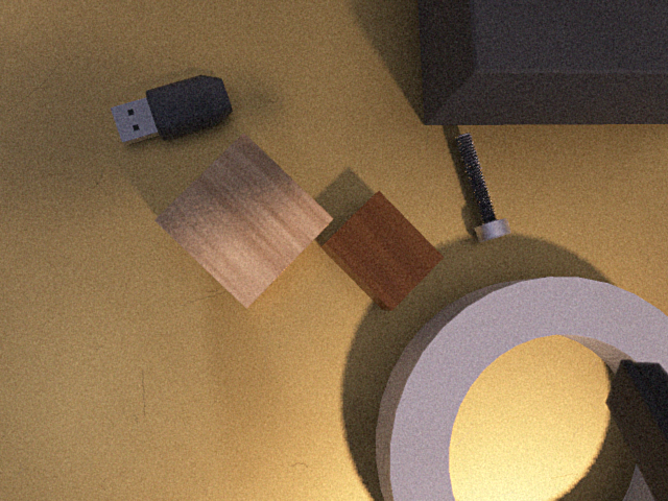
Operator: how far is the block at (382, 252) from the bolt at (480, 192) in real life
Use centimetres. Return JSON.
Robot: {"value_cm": 4.2}
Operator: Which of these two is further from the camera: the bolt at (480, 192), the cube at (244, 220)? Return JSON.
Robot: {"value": "bolt"}
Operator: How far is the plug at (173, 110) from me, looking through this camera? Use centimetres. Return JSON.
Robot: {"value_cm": 21.5}
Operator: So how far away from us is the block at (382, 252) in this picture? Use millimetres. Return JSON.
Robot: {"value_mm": 213}
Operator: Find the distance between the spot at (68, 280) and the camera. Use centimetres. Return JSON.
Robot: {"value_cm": 21.6}
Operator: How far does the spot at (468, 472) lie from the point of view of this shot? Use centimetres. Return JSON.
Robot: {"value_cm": 22.6}
